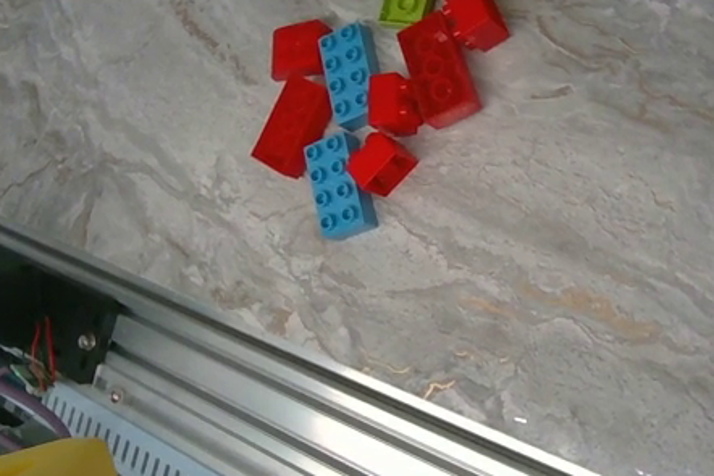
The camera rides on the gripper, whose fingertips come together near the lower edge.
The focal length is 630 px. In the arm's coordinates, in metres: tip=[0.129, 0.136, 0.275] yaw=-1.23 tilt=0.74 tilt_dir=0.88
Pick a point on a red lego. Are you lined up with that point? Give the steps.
Red lego: at (299, 116)
Going straight down, the gripper lands at: (638, 365)
Offset right in the image ≈ -0.200 m
Offset up in the image ≈ 0.161 m
Image right, in the arm's axes = (cos(yaw), sin(yaw)) = (cos(-1.23), sin(-1.23)) = (0.334, -0.942)
Image up, in the arm's axes = (-sin(yaw), cos(yaw)) = (0.942, 0.334)
Move = offset right × image right + offset up × image up = -0.200 × (0.334, -0.942) + 0.161 × (0.942, 0.334) = (0.085, 0.242) m
New position = tip + move = (0.129, 0.136) + (0.085, 0.242) = (0.214, 0.378) m
Length of the move = √(0.085² + 0.242²) = 0.256 m
Lined up (within 0.02 m)? 0.256 ≥ 0.02, so no
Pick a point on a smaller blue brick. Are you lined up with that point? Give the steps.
Smaller blue brick: at (346, 213)
Going straight down, the gripper lands at: (638, 365)
Offset right in the image ≈ -0.165 m
Offset up in the image ≈ 0.092 m
Image right, in the arm's axes = (cos(yaw), sin(yaw)) = (cos(-1.23), sin(-1.23)) = (0.334, -0.942)
Image up, in the arm's axes = (-sin(yaw), cos(yaw)) = (0.942, 0.334)
Move = offset right × image right + offset up × image up = -0.165 × (0.334, -0.942) + 0.092 × (0.942, 0.334) = (0.032, 0.186) m
New position = tip + move = (0.129, 0.136) + (0.032, 0.186) = (0.161, 0.322) m
Length of the move = √(0.032² + 0.186²) = 0.189 m
Lined up (within 0.02 m)? 0.189 ≥ 0.02, so no
